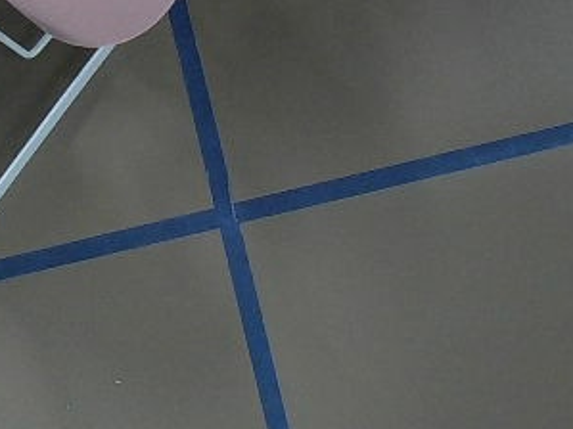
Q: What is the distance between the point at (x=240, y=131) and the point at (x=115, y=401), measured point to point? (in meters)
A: 0.139 m
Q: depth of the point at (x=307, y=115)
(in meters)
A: 0.425 m
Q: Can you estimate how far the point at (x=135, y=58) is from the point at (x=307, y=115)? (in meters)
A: 0.087 m
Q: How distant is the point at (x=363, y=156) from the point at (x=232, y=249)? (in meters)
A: 0.076 m
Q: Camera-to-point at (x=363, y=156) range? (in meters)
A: 0.425 m
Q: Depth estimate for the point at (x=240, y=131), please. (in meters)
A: 0.423 m
